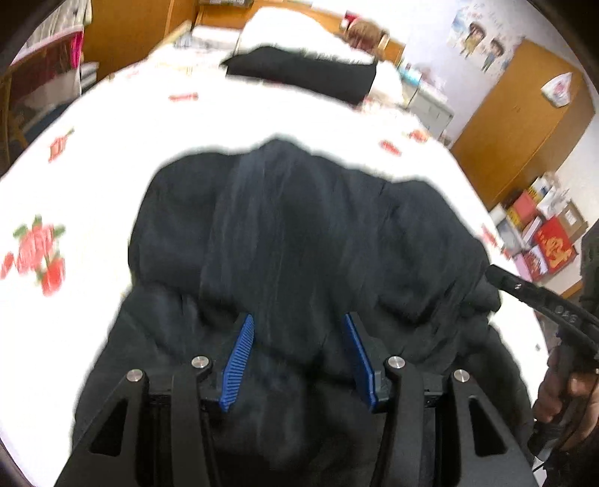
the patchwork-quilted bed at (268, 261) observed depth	No patchwork-quilted bed in view
bed position in the image	(187, 124)
large black puffer jacket visible	1
